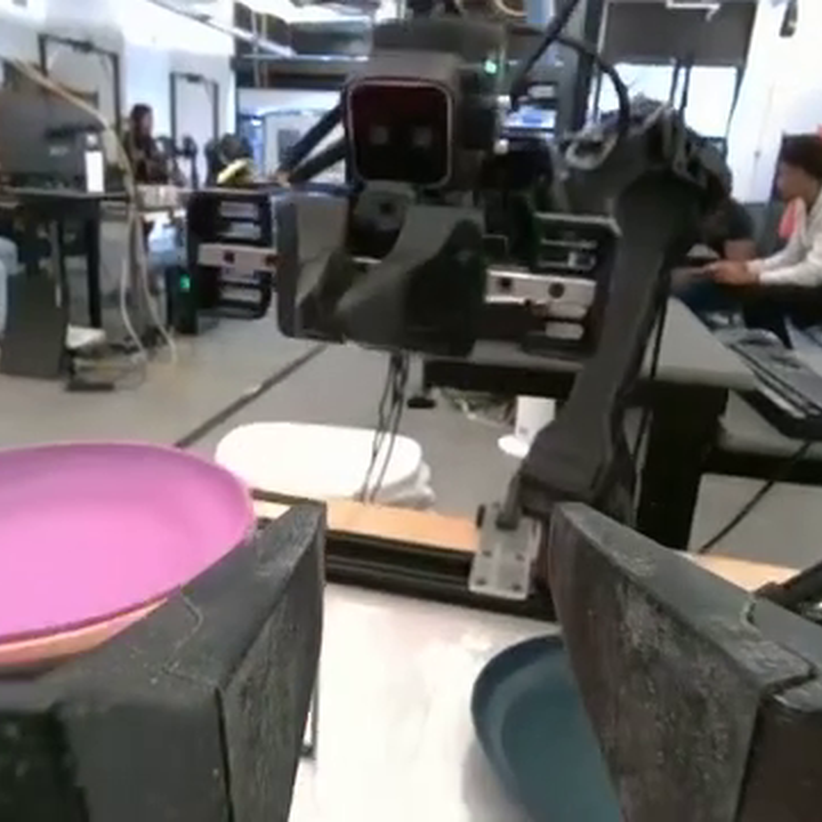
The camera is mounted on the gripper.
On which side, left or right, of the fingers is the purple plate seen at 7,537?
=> left
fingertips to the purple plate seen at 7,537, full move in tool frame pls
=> 192 mm left; 128 mm down; 230 mm forward
